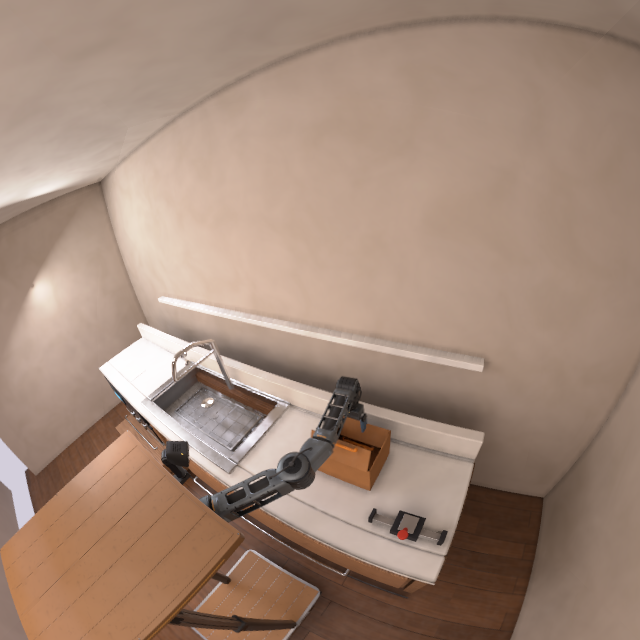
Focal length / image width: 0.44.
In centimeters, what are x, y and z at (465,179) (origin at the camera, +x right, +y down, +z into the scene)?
(54.7, -52.9, 88.1)

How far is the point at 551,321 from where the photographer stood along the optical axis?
0.935 metres

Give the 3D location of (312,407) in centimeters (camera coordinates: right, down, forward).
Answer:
(-4.0, 46.6, 146.4)

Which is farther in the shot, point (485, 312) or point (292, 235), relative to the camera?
point (292, 235)

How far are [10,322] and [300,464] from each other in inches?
133.79

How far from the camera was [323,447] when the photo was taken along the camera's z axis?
79.1 centimetres

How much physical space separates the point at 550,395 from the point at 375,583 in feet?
4.994

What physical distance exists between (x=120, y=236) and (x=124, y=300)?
0.823 m

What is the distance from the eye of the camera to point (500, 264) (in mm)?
967

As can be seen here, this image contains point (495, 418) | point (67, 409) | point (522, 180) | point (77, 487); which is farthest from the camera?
point (67, 409)

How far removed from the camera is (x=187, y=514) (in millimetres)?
515

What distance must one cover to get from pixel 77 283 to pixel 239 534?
11.072 ft

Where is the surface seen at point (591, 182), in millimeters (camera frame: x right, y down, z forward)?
(976, -494, 596)

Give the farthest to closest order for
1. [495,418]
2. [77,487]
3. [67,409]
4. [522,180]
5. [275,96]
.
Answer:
[67,409] → [495,418] → [275,96] → [522,180] → [77,487]

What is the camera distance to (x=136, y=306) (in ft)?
10.377

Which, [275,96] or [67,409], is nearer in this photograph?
[275,96]

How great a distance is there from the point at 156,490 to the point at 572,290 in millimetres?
1585

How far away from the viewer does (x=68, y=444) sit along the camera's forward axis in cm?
234.3

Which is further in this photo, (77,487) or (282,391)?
(282,391)

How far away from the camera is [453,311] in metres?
1.185

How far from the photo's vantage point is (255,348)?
216.5 centimetres

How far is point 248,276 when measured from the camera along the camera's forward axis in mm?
1783

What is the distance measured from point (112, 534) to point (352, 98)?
166.9cm
